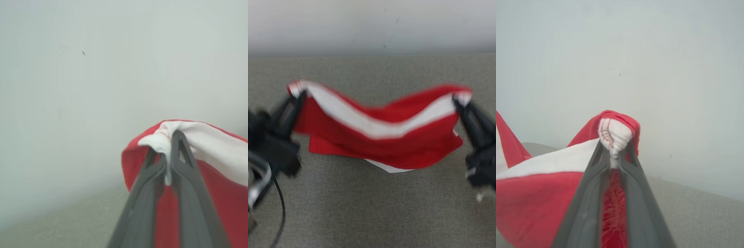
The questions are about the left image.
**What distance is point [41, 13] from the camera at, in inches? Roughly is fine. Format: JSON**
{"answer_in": 17}

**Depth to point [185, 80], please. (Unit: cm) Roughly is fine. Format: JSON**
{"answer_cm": 53}

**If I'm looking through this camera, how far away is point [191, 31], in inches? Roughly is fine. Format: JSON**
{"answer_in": 19}

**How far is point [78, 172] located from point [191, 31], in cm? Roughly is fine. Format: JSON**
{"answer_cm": 46}

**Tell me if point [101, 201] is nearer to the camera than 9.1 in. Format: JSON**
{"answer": false}

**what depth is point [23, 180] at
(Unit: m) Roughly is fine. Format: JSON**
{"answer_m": 0.51}

